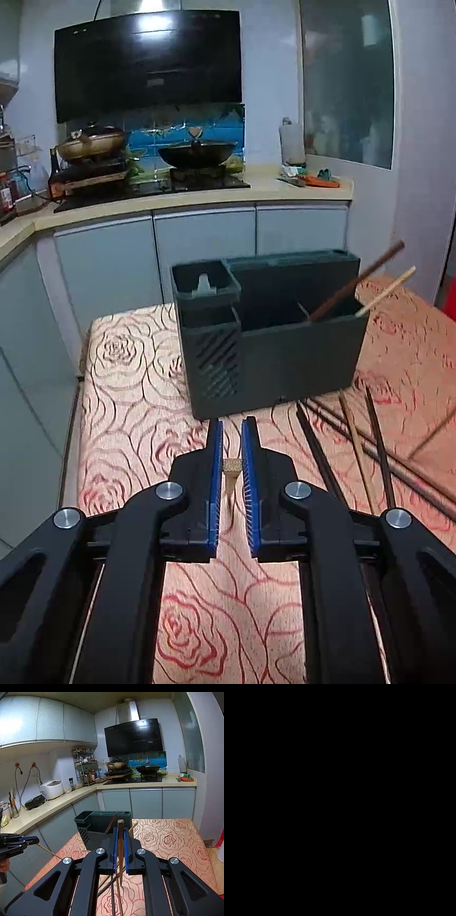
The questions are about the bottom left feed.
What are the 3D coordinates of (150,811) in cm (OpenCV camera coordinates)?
(43.4, 8.0, 115.7)

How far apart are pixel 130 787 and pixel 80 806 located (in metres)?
0.59

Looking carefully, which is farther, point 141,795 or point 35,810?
point 141,795

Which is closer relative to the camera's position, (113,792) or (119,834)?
(119,834)

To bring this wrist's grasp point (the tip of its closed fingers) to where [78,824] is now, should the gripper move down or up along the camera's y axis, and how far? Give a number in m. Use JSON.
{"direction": "down", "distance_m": 0.040}

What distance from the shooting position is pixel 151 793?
3.517 feet

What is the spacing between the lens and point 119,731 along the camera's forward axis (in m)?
1.31

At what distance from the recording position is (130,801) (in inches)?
48.10

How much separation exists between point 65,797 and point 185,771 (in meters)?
1.57

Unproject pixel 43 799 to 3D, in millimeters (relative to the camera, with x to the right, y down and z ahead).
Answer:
(-785, -50, 1040)

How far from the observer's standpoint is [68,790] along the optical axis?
1313 mm

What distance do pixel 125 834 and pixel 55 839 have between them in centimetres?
89.9

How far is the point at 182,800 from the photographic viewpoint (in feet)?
3.10

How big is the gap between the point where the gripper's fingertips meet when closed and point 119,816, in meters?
0.22

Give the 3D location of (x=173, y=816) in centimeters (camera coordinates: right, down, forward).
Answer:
(69.9, 13.6, 104.9)

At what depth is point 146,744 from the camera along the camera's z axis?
1.26 meters

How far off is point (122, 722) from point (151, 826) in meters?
1.57

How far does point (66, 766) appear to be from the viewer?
133.9 centimetres

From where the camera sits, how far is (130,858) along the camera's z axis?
2.88 inches

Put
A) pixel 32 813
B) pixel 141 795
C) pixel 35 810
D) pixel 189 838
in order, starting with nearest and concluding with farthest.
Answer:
pixel 189 838
pixel 32 813
pixel 35 810
pixel 141 795

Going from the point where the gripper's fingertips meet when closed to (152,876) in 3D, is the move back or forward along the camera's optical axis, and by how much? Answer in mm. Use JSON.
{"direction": "back", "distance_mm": 78}

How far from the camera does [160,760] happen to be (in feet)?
4.46

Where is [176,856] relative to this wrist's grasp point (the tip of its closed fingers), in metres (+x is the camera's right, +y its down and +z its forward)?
(0.221, 0.155, 0.174)

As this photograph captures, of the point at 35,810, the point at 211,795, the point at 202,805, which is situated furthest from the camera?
the point at 35,810

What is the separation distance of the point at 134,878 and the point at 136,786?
0.98 meters

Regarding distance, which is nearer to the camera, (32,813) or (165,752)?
(32,813)

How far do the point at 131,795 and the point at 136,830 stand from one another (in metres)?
0.72
